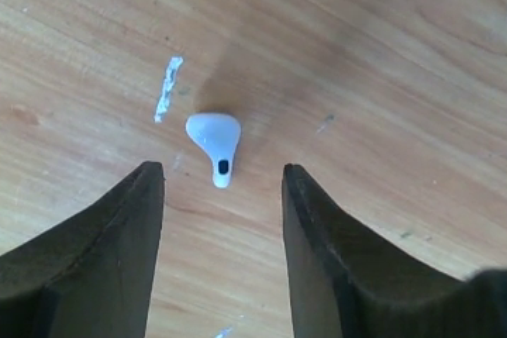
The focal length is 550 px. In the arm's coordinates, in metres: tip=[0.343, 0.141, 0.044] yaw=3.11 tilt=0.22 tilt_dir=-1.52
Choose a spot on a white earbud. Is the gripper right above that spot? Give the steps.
White earbud: pixel (213, 131)
Going straight down, the gripper lands at: (225, 123)
Offset right in the image ~ -0.004 m
Offset up in the image ~ -0.003 m
Image right, in the arm's axes = (cos(yaw), sin(yaw)) = (cos(3.11), sin(3.11)) = (-1.000, 0.032)
Image up, in the arm's axes = (-sin(yaw), cos(yaw)) = (-0.032, -1.000)
Move = offset right * image right + offset up * image up = -0.004 * (-1.000, 0.032) + (-0.003) * (-0.032, -1.000) = (0.004, 0.003) m
Goal = tip + move = (0.343, 0.141) + (0.004, 0.003) = (0.347, 0.144) m
Distance to move = sqrt(0.004**2 + 0.003**2) = 0.005 m
Lined up (within 0.02 m)? 0.005 < 0.02, so yes
